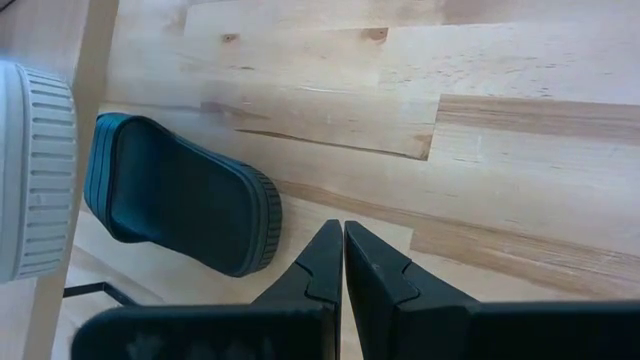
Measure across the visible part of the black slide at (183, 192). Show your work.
Physical span ≈ 9.1 cm
Edge pixels: (167, 247), (198, 147)
Span in the image = √((198 - 167)² + (247 - 147)²) = 105 px
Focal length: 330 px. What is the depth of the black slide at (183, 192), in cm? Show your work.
Depth = focal length · physical span / span in the image = 330 · 9.1 / 105 = 28.6 cm
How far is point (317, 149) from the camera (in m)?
0.247
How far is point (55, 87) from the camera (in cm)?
11.1
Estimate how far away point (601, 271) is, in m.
0.162
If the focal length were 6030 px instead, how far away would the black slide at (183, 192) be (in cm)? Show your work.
Depth = focal length · physical span / span in the image = 6030 · 9.1 / 105 = 522.6 cm
